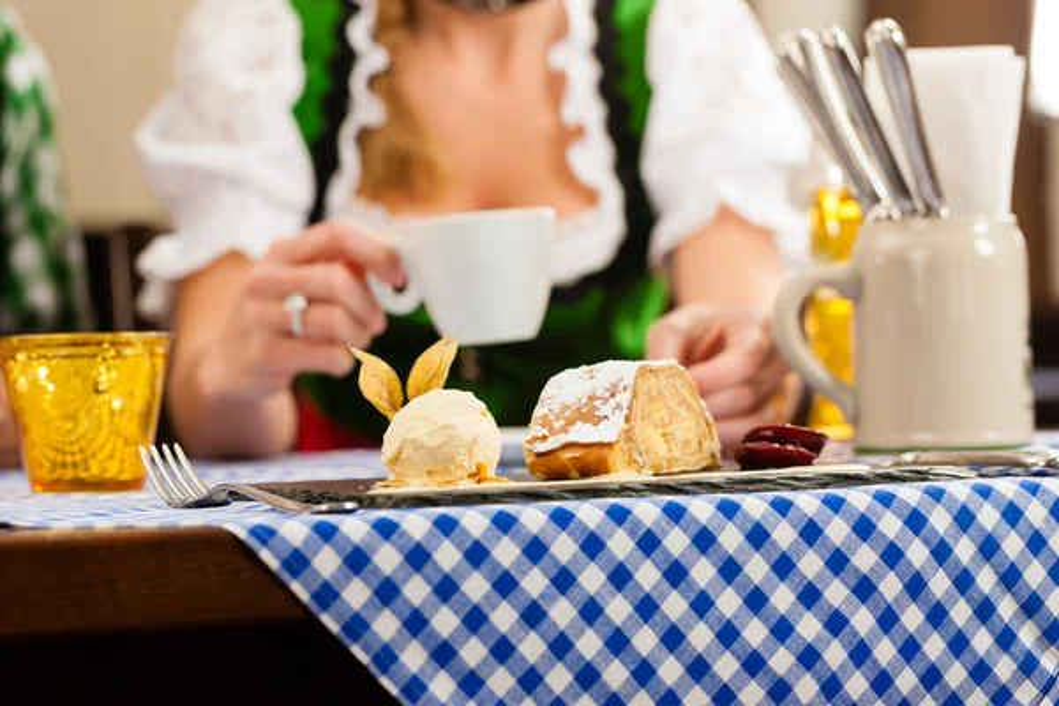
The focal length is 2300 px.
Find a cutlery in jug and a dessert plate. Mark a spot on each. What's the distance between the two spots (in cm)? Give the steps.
Cutlery in jug: pixel (906, 112), depth: about 108.1 cm
Dessert plate: pixel (618, 484), depth: about 87.7 cm
Offset across the image: about 21.7 cm
Depth offset = 108.1 - 87.7 = 20.4 cm
Total distance = sqrt(offset across the image^2 + depth offset^2) = sqrt(21.7^2 + 20.4^2) = 29.8 cm
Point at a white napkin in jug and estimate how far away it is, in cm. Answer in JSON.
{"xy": [964, 120], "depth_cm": 112.3}
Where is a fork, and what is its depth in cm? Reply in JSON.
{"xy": [205, 496], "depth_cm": 90.4}
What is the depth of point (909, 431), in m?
1.11
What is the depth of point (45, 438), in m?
1.07
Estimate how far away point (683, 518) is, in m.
0.85
